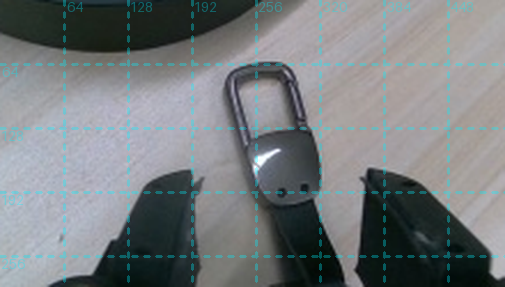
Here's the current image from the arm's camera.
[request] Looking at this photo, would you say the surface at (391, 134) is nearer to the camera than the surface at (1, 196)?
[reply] no
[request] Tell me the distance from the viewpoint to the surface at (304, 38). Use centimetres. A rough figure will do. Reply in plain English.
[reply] About 16 cm from the camera.
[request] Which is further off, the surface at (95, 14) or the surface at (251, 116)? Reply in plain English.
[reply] I think the surface at (251, 116).
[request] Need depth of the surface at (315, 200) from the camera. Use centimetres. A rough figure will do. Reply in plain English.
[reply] Somewhere near 15 cm.
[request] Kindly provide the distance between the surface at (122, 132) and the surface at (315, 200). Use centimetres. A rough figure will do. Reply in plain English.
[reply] They're about 6 cm apart.
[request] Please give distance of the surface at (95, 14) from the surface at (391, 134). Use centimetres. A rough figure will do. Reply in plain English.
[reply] I'd say 9 cm.
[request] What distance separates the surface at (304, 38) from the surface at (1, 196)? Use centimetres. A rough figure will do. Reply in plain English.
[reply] Approximately 10 cm.
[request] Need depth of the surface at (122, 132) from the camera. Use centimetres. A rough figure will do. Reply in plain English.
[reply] Somewhere near 14 cm.
